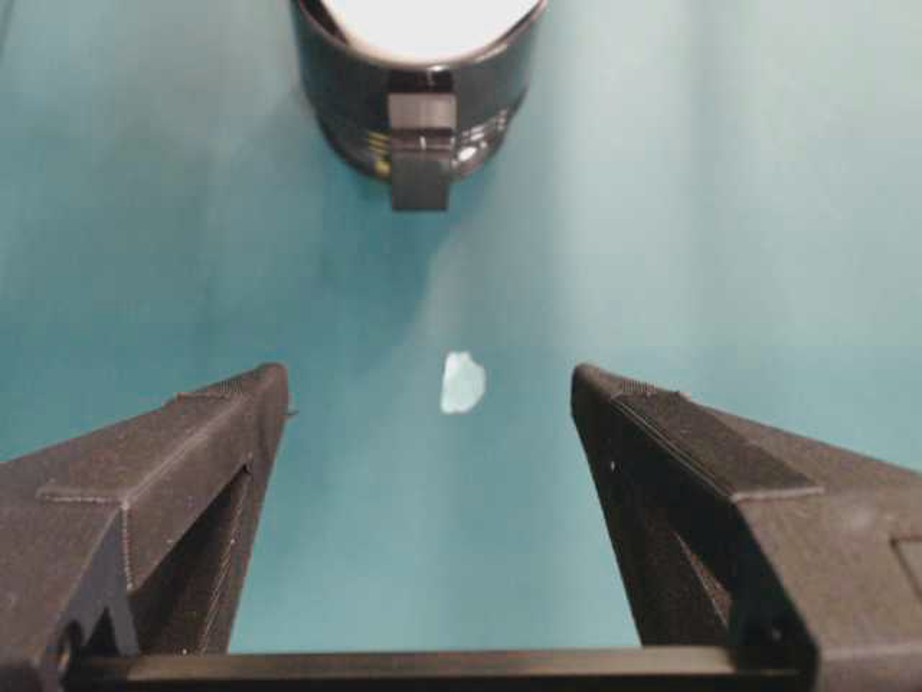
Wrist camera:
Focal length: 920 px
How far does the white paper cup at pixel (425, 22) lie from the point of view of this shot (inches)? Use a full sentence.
In camera coordinates, the white paper cup at pixel (425, 22) has a depth of 8.5 inches.

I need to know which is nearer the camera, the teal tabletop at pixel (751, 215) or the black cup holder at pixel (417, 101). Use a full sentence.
Of the two, the teal tabletop at pixel (751, 215) and the black cup holder at pixel (417, 101), the one nearest the camera is the black cup holder.

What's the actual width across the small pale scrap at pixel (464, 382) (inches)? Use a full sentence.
The true width of the small pale scrap at pixel (464, 382) is 0.5 inches.

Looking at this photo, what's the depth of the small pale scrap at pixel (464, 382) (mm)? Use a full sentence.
In camera coordinates, the small pale scrap at pixel (464, 382) has a depth of 265 millimetres.

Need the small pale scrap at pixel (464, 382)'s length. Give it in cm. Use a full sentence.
Measured end to end, the small pale scrap at pixel (464, 382) is approximately 1.9 centimetres.

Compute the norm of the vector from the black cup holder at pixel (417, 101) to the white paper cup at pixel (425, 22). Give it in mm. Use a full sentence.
Between the black cup holder at pixel (417, 101) and the white paper cup at pixel (425, 22), the distance is 19 millimetres.

